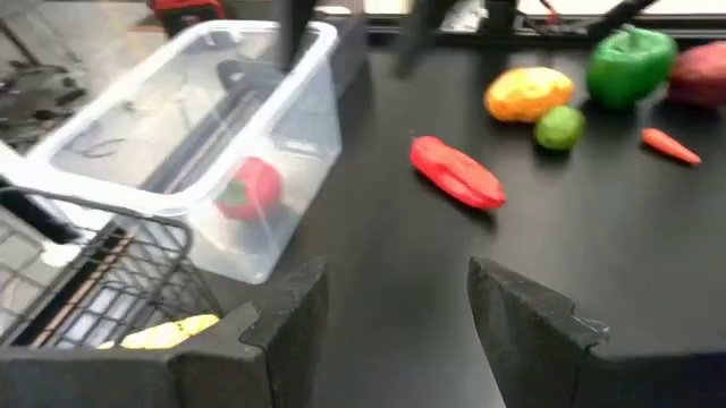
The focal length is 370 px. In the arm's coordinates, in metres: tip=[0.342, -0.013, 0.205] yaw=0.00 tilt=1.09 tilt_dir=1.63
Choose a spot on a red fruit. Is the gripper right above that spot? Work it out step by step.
Red fruit: pixel (251, 186)
Where the gripper would land: below the image
Gap right in the image ~ -0.117 m
Gap up in the image ~ 0.155 m
Image right, in the arm's axes = (cos(yaw), sin(yaw)) = (cos(0.00), sin(0.00)) = (1.000, 0.000)
Image up, in the arm's axes = (-sin(yaw), cos(yaw)) = (0.000, 1.000)
Move = gap right * image right + gap up * image up = -0.117 * (1.000, 0.000) + 0.155 * (0.000, 1.000) = (-0.117, 0.155) m
New position = tip + move = (0.342, -0.013) + (-0.117, 0.155) = (0.225, 0.142) m
Distance to move = sqrt((-0.117)**2 + 0.155**2) = 0.194 m
Lined up (within 0.02 m)? 0.194 >= 0.02, so no
